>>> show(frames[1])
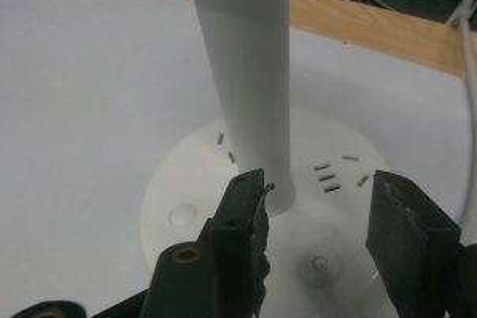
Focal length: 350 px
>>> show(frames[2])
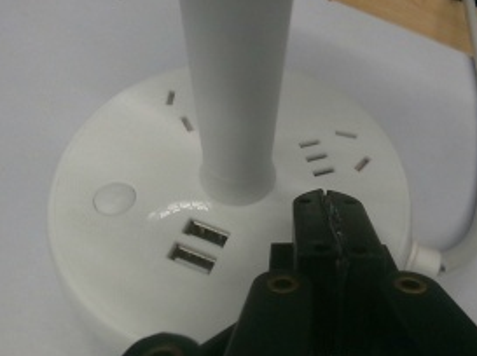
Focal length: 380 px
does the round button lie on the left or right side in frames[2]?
left

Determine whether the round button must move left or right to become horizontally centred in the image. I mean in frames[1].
left

